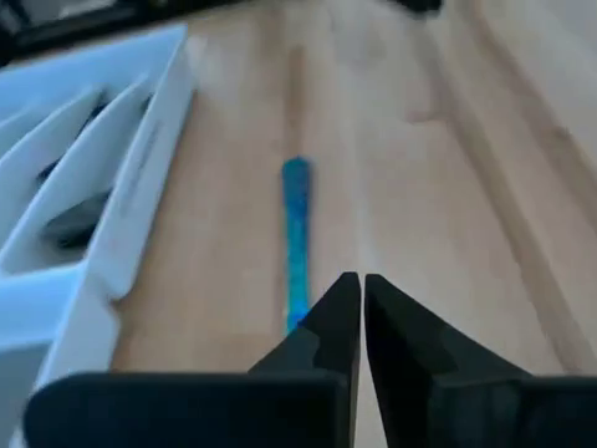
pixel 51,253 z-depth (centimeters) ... 25
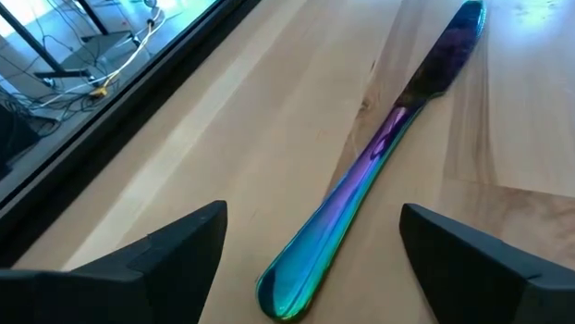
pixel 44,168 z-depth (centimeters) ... 17
